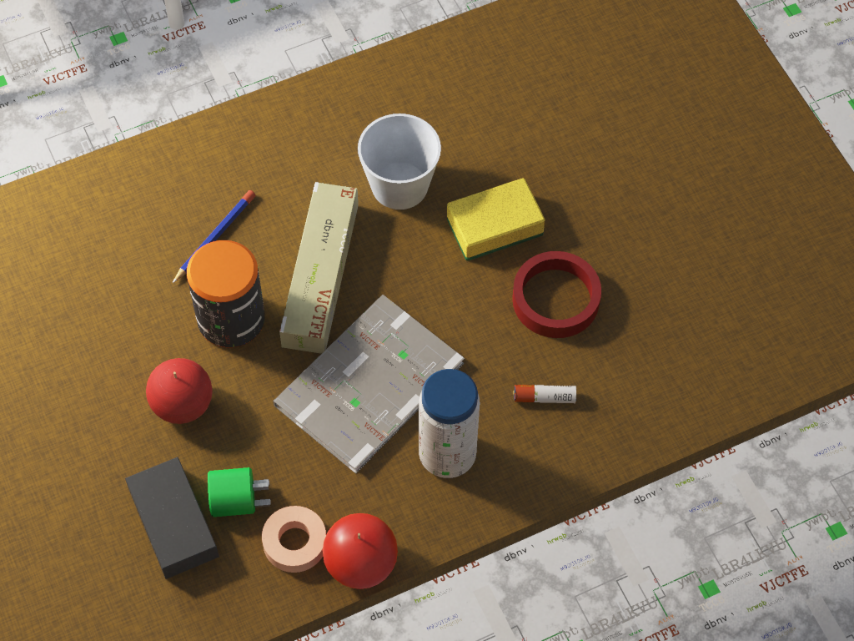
the battery at (545,394) camera depth:
1.95m
pixel (799,632)–the plug at (234,492) distance:
1.19m
viewer distance to the plug at (234,492):
1.88m
closer one (the cup at (399,158), pixel (799,632)):
the cup at (399,158)
pixel (556,391) distance from viewpoint:
1.95m
lens-to-pixel (203,330) distance:
1.98m
pixel (816,265) depth (from camera):
2.05m
camera depth of pixel (223,344):
1.99m
